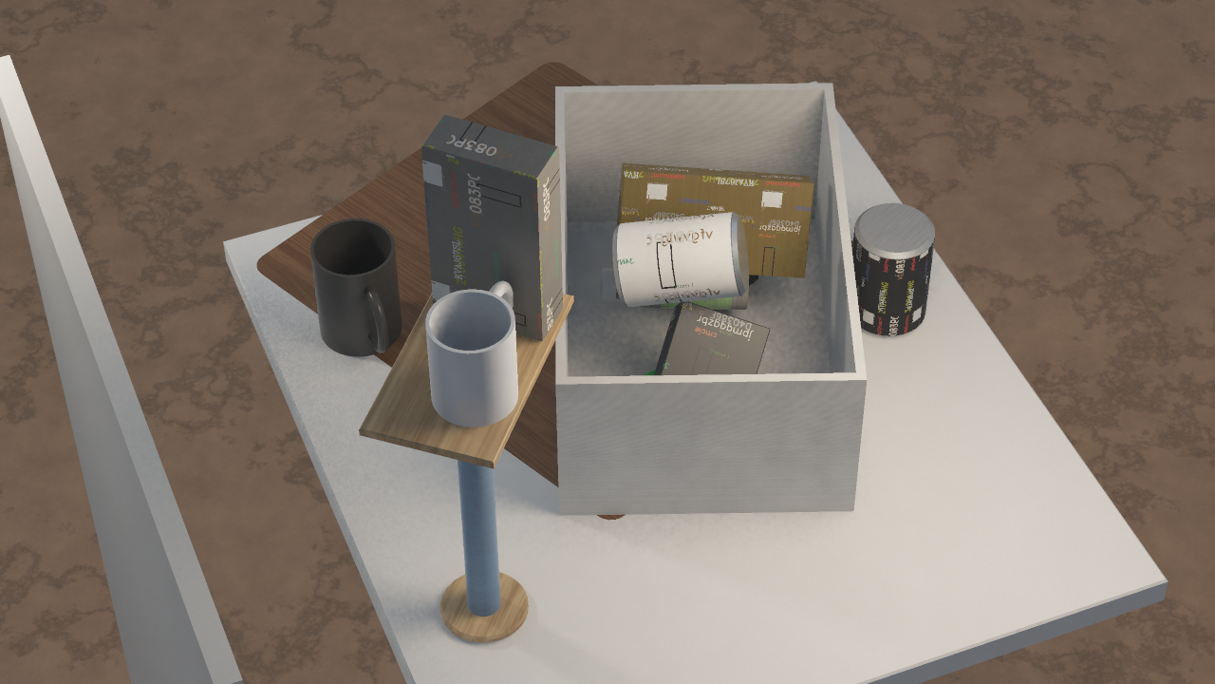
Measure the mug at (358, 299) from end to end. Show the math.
Physical size ≈ 12.8 cm
Endpoints: (349, 218), (365, 355)
Size in the image = sqrt((365 - 349)^2 + (355 - 218)^2) = 138 px
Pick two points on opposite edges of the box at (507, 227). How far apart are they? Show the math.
Physical size ≈ 10.3 cm
Endpoints: (427, 229), (560, 226)
Size in the image = sqrt((560 - 427)^2 + (229 - 226)^2) = 133 px
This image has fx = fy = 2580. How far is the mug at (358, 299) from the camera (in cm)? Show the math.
Distance = focal length * physical size / size in the image = 2580 * 12.8 / 138 = 239.3 cm
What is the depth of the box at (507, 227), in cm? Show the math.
Distance = focal length * physical size / size in the image = 2580 * 10.3 / 133 = 199.8 cm
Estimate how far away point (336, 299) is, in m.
2.356
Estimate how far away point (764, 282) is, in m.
2.468
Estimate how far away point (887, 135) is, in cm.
392.6
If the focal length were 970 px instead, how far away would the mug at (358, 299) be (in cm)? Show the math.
Distance = focal length * physical size / size in the image = 970 * 12.8 / 138 = 90.0 cm
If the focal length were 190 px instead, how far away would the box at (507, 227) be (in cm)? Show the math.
Distance = focal length * physical size / size in the image = 190 * 10.3 / 133 = 14.7 cm
